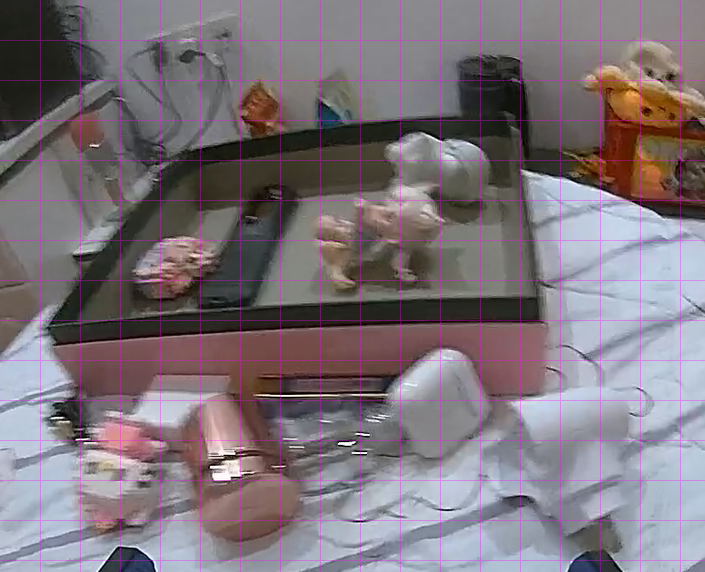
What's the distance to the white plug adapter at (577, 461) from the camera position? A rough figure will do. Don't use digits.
nineteen centimetres
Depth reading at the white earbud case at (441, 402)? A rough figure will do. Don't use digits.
twenty-four centimetres
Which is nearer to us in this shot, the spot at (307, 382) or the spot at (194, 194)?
the spot at (307, 382)
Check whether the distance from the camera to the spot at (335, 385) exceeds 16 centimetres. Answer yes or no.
yes
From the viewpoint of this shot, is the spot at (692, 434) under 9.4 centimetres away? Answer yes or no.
no
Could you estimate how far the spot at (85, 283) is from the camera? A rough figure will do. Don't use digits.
thirty-four centimetres
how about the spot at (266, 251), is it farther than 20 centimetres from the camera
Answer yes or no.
yes
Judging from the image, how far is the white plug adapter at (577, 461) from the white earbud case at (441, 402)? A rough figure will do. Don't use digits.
seven centimetres
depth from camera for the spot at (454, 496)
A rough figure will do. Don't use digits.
twenty-three centimetres
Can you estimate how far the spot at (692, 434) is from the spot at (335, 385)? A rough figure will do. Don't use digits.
eighteen centimetres
